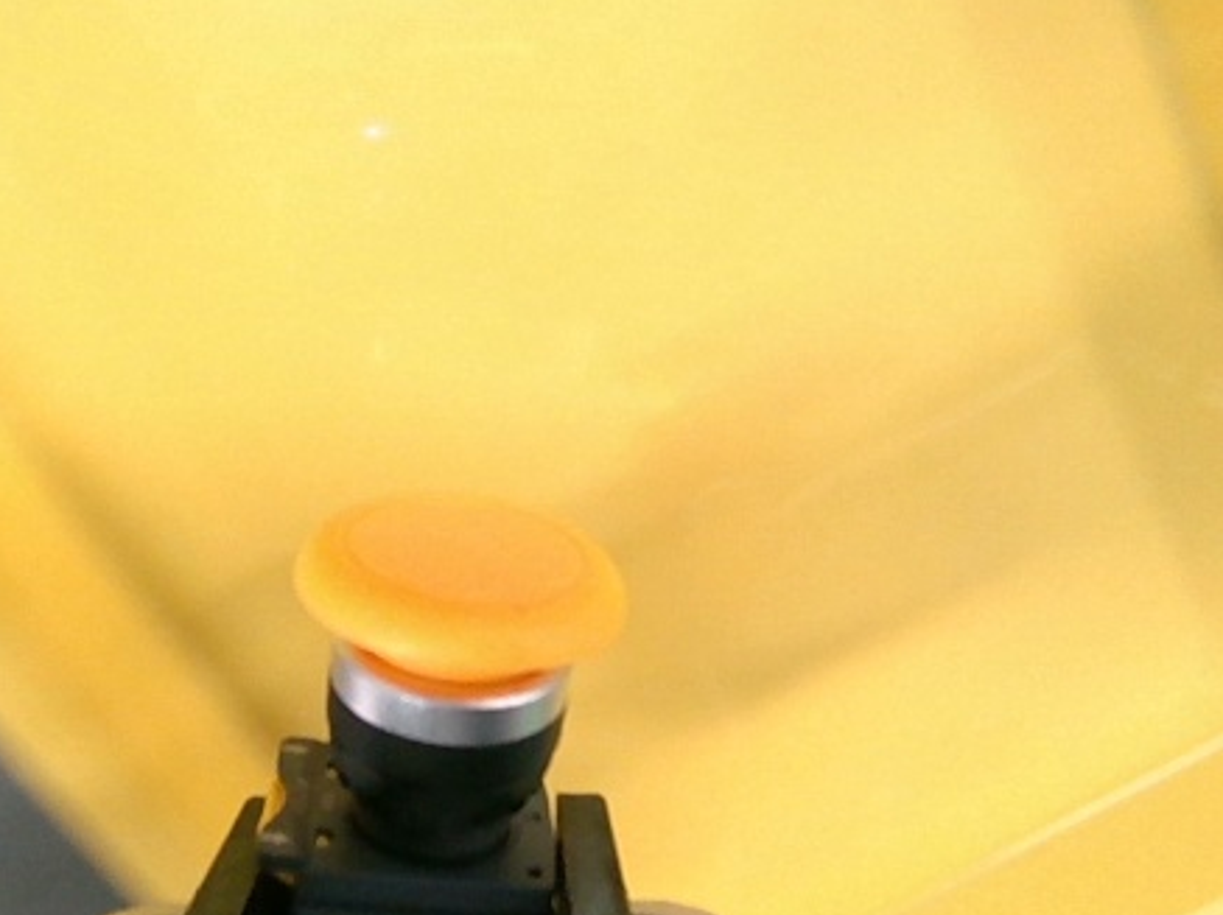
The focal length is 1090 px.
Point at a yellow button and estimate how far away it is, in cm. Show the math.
Location: (474, 591)
Opposite edges: (298, 590), (622, 590)
Span in pixels = 622 − 298 = 324 px
Real span ≈ 4.1 cm
Depth = focal length × real span ÷ span in pixels = 1090 × 4.1 ÷ 324 = 13.8 cm
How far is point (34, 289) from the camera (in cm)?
19.4
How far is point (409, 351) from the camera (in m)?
0.20
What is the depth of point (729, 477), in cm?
21.5
